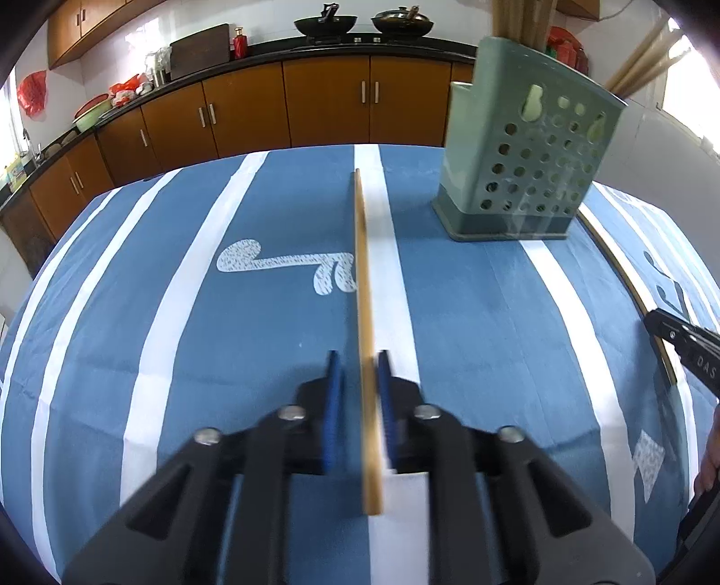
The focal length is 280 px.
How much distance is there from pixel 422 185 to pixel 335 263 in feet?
0.42

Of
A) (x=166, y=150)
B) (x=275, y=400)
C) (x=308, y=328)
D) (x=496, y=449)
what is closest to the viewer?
(x=496, y=449)

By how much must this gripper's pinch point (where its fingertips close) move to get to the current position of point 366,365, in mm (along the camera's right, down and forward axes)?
(4, -1, -4)

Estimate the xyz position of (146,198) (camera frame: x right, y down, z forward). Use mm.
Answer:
(-258, -115, 247)

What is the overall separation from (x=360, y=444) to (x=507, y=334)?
0.324ft

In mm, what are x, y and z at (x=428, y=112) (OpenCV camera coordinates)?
(325, -859, 1077)

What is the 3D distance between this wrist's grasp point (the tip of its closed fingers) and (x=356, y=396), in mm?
16

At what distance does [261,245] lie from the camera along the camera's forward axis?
185 mm

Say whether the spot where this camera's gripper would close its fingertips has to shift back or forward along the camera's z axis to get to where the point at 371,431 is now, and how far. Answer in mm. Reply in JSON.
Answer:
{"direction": "back", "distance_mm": 24}

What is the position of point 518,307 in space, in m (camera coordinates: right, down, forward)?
(0.098, 0.009, 0.151)

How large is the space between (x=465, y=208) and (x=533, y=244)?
75 mm

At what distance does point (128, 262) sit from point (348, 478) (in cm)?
24.0

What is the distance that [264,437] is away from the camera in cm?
6.6

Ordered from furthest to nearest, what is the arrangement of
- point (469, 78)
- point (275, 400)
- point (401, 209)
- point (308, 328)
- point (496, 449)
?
point (469, 78)
point (401, 209)
point (308, 328)
point (275, 400)
point (496, 449)

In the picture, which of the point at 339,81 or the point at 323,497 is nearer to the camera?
the point at 323,497

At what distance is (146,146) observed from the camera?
960 millimetres

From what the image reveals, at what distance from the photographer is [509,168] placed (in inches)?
5.69

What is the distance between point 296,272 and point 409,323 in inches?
2.97

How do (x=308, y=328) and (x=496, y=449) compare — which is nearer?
(x=496, y=449)

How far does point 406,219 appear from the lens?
20.3cm

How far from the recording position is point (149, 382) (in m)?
0.12

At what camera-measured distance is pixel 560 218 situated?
18.2cm

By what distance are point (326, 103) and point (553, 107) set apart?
120.2 centimetres

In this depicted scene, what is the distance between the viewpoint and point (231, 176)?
259mm

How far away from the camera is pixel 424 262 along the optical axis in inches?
6.87

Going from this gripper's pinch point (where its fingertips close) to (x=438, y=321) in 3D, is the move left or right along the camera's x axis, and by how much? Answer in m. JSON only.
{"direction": "right", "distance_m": 0.043}
